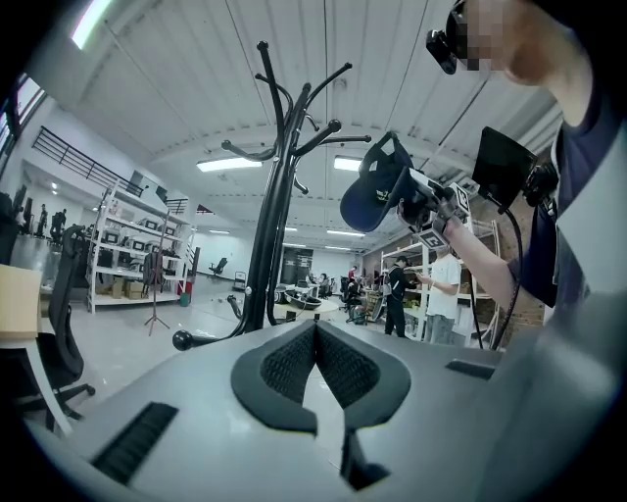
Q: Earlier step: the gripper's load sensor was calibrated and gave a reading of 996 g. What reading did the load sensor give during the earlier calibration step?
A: 996 g
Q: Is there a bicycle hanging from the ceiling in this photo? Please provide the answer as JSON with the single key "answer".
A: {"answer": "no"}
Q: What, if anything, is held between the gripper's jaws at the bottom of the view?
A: The gripper is holding nothing between its jaws.
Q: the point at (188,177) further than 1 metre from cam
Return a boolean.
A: True
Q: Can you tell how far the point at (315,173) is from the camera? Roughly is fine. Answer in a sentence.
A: The point at (315,173) sits 2.4 metres from the camera.
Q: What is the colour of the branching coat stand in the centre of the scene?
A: The coat stand is black.
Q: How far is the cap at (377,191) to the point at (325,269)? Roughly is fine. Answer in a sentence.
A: From the cap at (377,191) to the point at (325,269) it is 4.5 metres.
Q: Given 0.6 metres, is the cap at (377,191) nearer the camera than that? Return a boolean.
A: True
